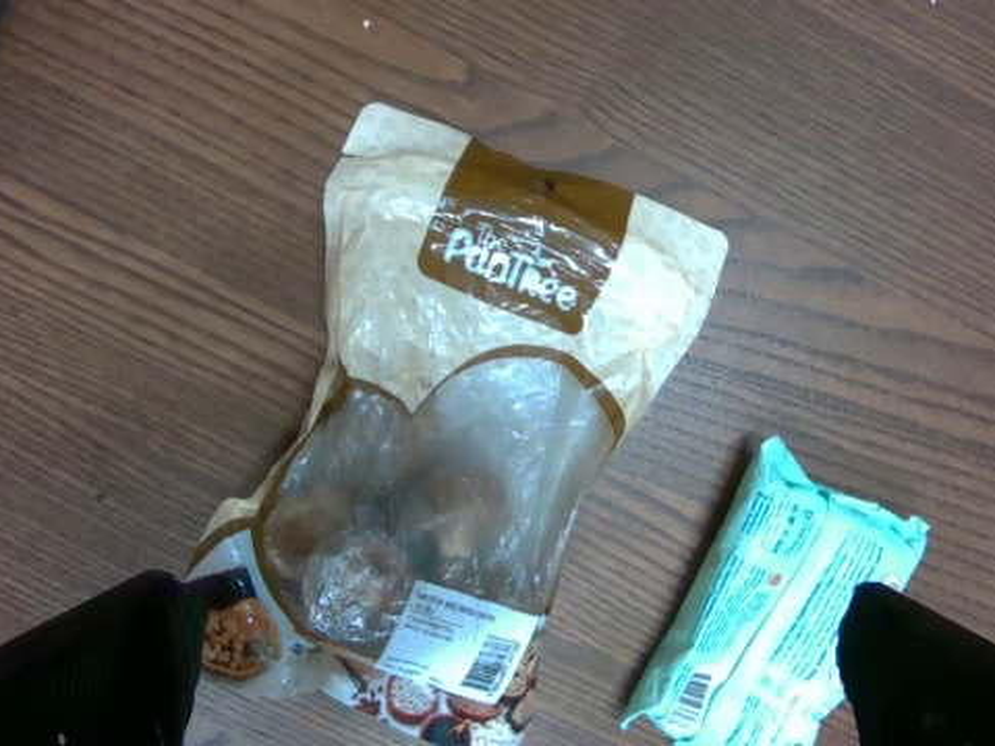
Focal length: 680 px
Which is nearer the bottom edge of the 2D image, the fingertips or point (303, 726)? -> point (303, 726)
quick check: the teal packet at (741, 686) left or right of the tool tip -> right
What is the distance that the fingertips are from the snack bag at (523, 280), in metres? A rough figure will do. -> 0.17
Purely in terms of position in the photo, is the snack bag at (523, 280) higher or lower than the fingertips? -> higher
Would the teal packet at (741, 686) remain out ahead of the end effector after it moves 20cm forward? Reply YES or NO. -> NO
